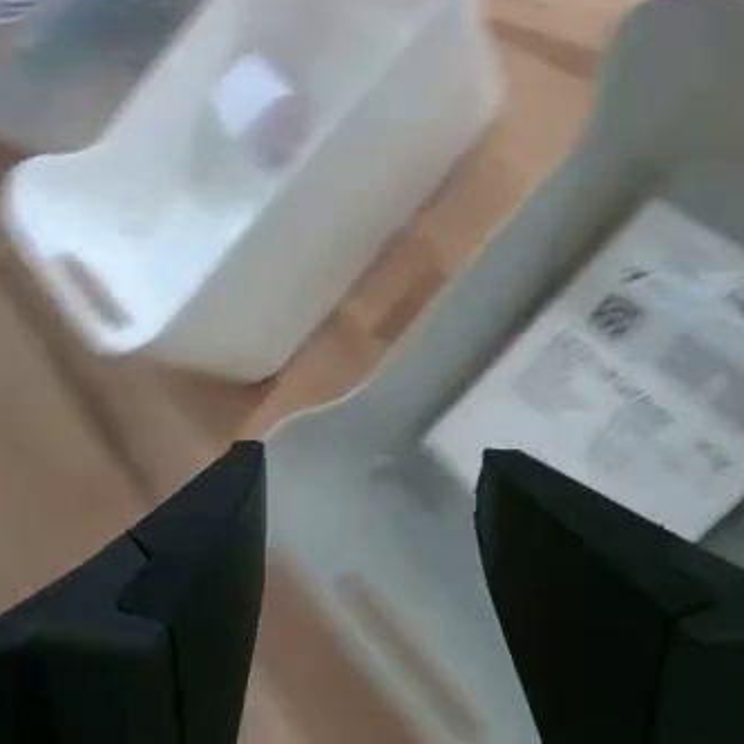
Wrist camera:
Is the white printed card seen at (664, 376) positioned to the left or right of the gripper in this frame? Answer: I'm going with right.
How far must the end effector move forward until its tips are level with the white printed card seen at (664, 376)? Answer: 11.6 cm.
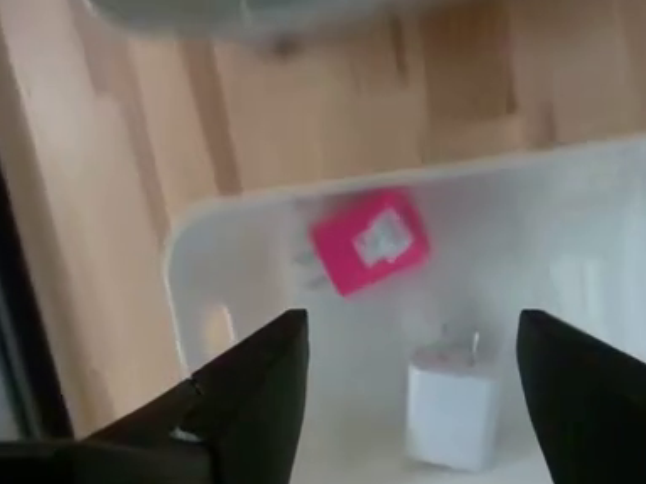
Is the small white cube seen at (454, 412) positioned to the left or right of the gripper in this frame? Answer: I'm going with right.
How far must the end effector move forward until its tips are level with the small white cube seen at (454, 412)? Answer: 9.5 cm.
